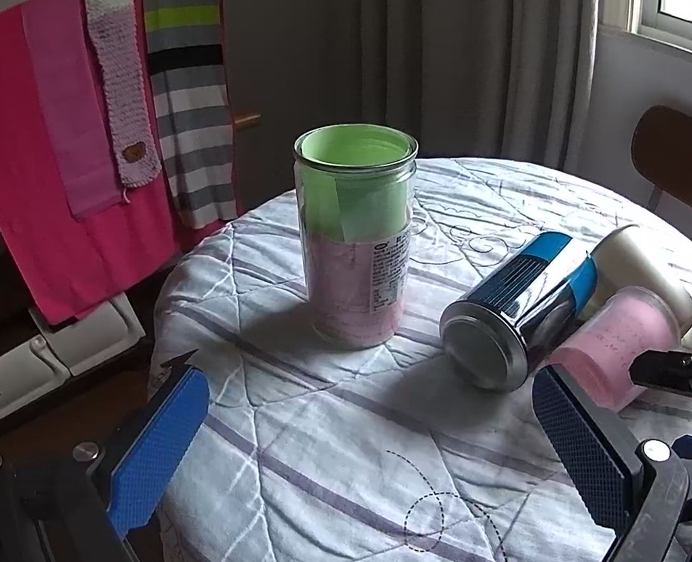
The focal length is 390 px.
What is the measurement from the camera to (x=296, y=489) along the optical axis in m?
0.18

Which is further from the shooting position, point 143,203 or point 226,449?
point 143,203

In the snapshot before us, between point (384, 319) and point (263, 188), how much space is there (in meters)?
1.24

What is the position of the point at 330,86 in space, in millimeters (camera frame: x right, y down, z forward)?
(-66, -727, 1349)

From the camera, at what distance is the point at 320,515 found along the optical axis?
0.549ft

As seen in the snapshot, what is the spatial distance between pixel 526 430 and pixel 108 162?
0.94 m

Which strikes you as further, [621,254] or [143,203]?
[143,203]

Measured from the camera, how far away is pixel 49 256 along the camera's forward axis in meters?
0.75

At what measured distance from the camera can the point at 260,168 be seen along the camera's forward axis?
1.34 meters

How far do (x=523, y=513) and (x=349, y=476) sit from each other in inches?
3.59

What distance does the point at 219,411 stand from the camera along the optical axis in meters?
0.22

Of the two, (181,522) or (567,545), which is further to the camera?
(181,522)

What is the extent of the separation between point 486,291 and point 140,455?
186 mm

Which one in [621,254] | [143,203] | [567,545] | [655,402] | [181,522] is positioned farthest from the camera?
[143,203]

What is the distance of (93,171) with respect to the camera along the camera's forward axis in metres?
0.75

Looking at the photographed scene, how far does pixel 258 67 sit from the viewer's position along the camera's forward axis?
45.88 inches

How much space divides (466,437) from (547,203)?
0.30 m

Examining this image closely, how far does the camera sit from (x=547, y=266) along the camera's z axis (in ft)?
0.71

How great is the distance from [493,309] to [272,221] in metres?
0.25

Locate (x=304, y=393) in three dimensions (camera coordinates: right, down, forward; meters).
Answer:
(-0.025, 0.067, 0.229)

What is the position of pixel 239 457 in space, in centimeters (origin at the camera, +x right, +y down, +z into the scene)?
(-5.9, 9.6, 19.5)

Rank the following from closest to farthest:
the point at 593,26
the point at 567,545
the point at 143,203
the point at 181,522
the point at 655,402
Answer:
the point at 567,545 < the point at 181,522 < the point at 655,402 < the point at 593,26 < the point at 143,203

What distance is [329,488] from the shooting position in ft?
0.59
